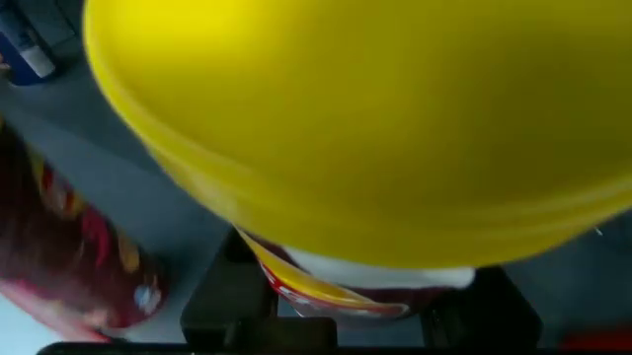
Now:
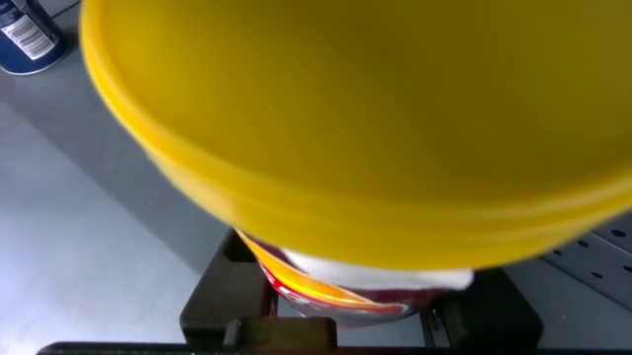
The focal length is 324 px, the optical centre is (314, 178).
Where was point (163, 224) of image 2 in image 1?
[148, 170]
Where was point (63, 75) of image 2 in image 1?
[58, 91]
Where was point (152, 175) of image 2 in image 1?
[136, 144]
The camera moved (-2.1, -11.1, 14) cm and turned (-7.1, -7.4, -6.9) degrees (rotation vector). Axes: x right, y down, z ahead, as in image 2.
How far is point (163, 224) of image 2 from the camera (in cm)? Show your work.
Same point in image 1: (148, 170)
Lens distortion: small
Corrected for the turn = (148, 170) rotated by (7.1, 7.4, 6.9) degrees = (200, 114)
Disparity in y = 114 - 224 = -110 px
Pixels from centre = 114 - 178 = -64 px
Depth = (focal length × move down - pixels from centre × move ahead) / disparity = (324 × (-11.1) - (-64) × 14) / (-110) = (-3596.4 - (-896)) / (-110) = -2700.4 / (-110) = 24.5 cm
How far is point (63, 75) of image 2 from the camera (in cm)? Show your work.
Same point in image 1: (58, 91)
Lens distortion: small
Corrected for the turn = (58, 91) rotated by (7.1, 7.4, 6.9) degrees = (124, 29)
Disparity in x = 124 - 63 = 61 px
Pixels from centre = 124 - 314 = -190 px
Depth = (focal length × move right - pixels from centre × move ahead) / disparity = (324 × (-2.1) - (-190) × 14) / 61 = (-680.4 - (-2660)) / 61 = 1979.6 / 61 = 32.5 cm
